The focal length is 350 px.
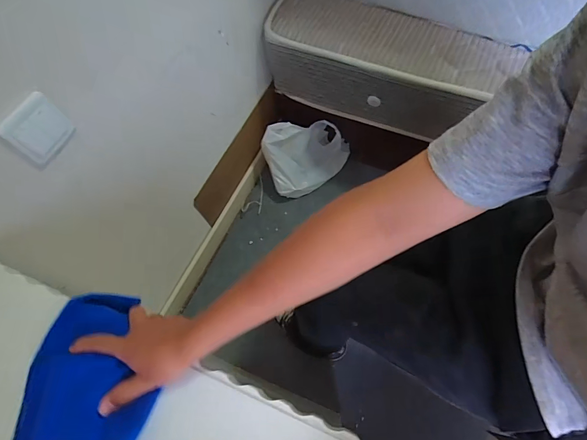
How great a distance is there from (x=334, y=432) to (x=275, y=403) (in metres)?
0.072

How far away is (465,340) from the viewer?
0.433m

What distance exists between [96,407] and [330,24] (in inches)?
40.29

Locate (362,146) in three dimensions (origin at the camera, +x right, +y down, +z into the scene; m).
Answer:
(0.237, -0.250, 1.157)

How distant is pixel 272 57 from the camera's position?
3.251 feet

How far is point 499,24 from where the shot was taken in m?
0.831

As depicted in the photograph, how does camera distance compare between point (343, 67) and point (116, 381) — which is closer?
point (116, 381)

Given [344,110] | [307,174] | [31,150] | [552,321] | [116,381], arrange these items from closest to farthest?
[552,321], [116,381], [31,150], [344,110], [307,174]

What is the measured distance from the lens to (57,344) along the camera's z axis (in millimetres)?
438

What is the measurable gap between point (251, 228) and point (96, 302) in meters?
0.691

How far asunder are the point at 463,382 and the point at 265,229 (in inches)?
32.81

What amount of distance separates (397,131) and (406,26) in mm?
285

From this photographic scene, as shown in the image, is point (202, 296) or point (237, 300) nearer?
point (237, 300)

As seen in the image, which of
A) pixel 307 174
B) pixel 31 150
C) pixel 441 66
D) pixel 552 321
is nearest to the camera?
pixel 552 321

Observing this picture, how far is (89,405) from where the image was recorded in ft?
1.335

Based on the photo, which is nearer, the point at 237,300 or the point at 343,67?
the point at 237,300

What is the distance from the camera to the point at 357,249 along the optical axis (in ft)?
1.056

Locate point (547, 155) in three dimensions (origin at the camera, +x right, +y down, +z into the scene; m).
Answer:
(0.180, -0.046, 0.232)

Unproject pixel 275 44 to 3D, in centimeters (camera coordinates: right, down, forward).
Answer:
(-4.6, -48.7, 96.9)

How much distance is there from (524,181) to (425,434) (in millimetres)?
868

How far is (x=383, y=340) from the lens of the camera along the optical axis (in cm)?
49.6

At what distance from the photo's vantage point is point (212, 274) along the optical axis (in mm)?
1138

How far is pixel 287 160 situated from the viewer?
115.5 centimetres
